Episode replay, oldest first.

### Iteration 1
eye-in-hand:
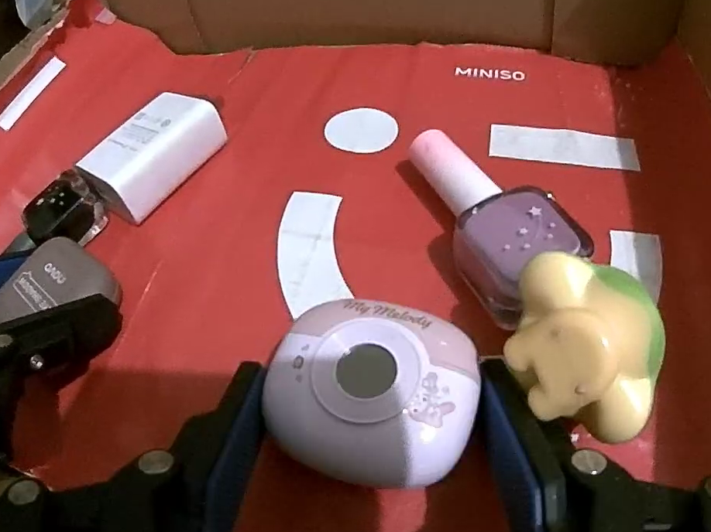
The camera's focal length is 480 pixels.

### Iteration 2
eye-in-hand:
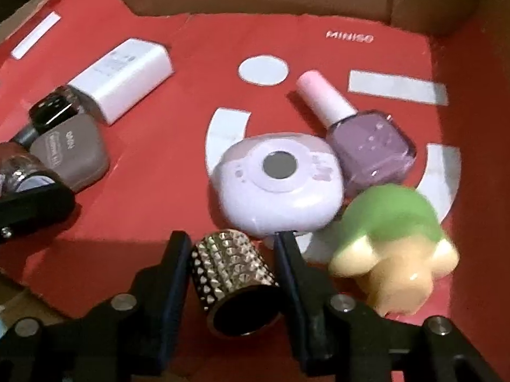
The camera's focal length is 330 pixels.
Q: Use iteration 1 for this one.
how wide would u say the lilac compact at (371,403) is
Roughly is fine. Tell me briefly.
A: About 50 millimeters, judging by the image.
